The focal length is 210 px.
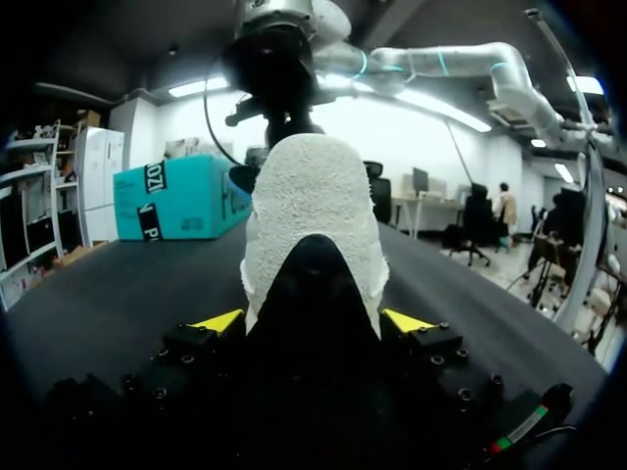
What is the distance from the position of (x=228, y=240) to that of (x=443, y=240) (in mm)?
3642

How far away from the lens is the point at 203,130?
262.8cm

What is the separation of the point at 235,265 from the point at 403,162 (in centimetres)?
349.8

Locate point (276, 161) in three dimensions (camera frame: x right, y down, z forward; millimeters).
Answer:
(-17, -35, 84)

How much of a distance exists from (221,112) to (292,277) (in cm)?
355.4

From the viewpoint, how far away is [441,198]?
3.103 m

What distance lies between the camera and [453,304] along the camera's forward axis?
157 mm

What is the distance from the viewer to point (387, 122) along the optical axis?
2.879 meters

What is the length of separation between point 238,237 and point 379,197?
1778mm

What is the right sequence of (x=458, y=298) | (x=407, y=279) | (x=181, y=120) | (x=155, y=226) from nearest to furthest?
(x=458, y=298)
(x=407, y=279)
(x=155, y=226)
(x=181, y=120)

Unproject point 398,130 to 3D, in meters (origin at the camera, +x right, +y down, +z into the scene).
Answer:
(1.391, -1.855, 2.922)

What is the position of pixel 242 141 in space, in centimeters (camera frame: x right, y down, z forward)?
(-109.5, -150.0, 272.2)

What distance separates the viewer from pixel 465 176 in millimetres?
3221

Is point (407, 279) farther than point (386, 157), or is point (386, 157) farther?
point (386, 157)

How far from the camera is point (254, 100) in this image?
0.171 m

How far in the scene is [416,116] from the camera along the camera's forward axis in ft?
9.415

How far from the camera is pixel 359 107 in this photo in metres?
2.780

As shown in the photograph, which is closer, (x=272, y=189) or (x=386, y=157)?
(x=272, y=189)

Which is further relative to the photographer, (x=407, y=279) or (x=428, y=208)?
(x=428, y=208)

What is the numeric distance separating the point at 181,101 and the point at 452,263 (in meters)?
4.141

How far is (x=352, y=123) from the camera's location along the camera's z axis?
9.340ft

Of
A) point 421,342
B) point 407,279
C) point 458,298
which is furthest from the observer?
point 407,279

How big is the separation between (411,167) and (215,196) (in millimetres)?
3509
